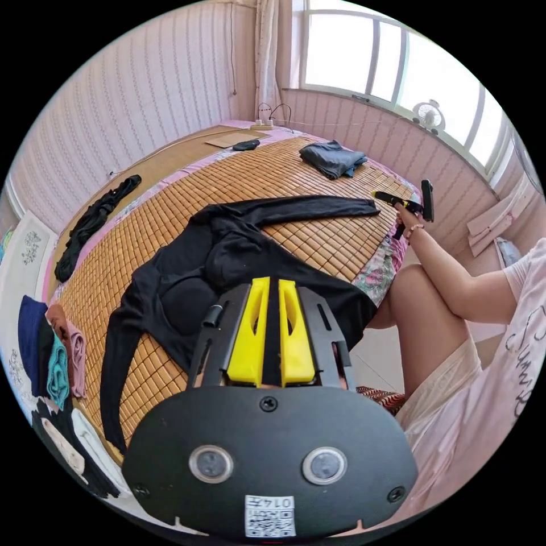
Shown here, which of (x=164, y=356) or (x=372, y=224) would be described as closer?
(x=164, y=356)

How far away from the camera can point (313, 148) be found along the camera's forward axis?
2.045 ft

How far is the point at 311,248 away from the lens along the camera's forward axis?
41.8cm

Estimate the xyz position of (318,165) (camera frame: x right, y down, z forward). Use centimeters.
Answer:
(19.3, -51.6, 61.9)

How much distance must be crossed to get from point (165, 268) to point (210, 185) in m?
0.403

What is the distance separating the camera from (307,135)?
35.42 inches

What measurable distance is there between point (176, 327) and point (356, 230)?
1.847ft

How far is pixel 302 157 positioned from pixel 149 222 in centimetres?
75.1

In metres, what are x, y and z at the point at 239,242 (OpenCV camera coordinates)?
(-0.097, -0.092, 0.401)

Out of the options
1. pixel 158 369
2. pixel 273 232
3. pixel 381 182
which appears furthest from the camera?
pixel 381 182

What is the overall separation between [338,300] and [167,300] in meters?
0.408

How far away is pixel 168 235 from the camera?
45.4 centimetres

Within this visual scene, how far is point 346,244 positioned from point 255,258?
10.26 inches

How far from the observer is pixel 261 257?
38.6 centimetres

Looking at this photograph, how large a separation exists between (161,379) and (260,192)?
64.2cm

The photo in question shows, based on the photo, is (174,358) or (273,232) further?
(273,232)

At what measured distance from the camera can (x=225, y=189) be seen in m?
0.552

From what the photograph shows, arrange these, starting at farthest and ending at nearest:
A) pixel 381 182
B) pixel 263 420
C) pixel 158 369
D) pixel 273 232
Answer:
pixel 381 182 → pixel 273 232 → pixel 158 369 → pixel 263 420

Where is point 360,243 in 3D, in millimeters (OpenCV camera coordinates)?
(250, -100, 432)

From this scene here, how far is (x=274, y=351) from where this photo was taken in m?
0.299

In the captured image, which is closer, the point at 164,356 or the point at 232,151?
the point at 164,356

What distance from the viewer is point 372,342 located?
0.815m

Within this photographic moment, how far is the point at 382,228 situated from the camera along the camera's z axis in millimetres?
466
